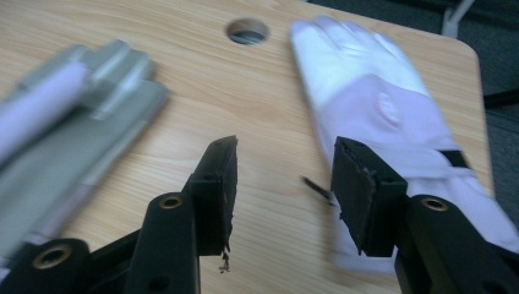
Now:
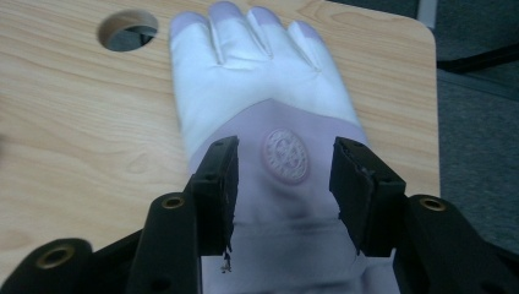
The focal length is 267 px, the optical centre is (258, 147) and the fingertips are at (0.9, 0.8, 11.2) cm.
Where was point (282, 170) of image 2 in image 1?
[388, 115]
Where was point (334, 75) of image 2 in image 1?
[410, 65]
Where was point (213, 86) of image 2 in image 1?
[334, 64]
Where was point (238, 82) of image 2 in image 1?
[351, 62]
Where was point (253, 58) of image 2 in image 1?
[359, 49]
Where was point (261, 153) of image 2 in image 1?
[374, 103]
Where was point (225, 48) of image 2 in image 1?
[338, 42]
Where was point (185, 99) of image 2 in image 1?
[311, 72]
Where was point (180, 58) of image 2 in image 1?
[304, 46]
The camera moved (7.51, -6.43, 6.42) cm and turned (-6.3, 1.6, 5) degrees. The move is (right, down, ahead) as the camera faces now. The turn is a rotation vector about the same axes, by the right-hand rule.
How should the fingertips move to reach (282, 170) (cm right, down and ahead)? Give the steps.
Match in image 1: (388, 115)
Lens distortion: small
With the camera's turn undone = (388, 115) rotated by (6.3, -1.6, -5) degrees = (377, 74)
Shift in y = 74 - 170 = -96 px
Pixels from centre = 74 - 147 = -73 px
Depth = (focal length * move down - pixels from centre * move ahead) / shift = (267 * (-6.43) - (-73) * 6.42) / (-96) = (-1716.81 - (-468.66)) / (-96) = -1248.15 / (-96) = 13.0 cm
Right of the camera = (x - centre x) * depth / focal length = (282 - 258) * 13.0 / 267 = 1.2 cm
Down from the camera = (y - centre y) * depth / focal length = (170 - 147) * 13.0 / 267 = 1.1 cm
Offset = (right, down, depth) - fingertips = (1.2, 1.1, 13.0) - (0.9, 0.8, 11.2) = (0.3, 0.3, 1.8) cm
Is that point where the fingertips would close? no
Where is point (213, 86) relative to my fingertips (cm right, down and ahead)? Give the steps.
Match in image 1: (334, 64)
Lens distortion: small
With the camera's turn undone = (334, 64) rotated by (6.3, -1.6, -5) degrees = (320, 25)
Shift in x = 320 - 213 = 107 px
Pixels from centre = 320 - 258 = 62 px
Depth = (focal length * move right - pixels from centre * move ahead) / shift = (267 * 7.51 - 62 * 6.42) / 107 = (2005.17 - 398.04) / 107 = 1607.13 / 107 = 15.0 cm
Right of the camera = (x - centre x) * depth / focal length = (213 - 258) * 15.0 / 267 = -2.5 cm
Down from the camera = (y - centre y) * depth / focal length = (86 - 147) * 15.0 / 267 = -3.4 cm
Offset = (right, down, depth) - fingertips = (-2.5, -3.4, 15.0) - (0.9, 0.8, 11.2) = (-3.4, -4.2, 3.8) cm
Is that point where the fingertips would close? no
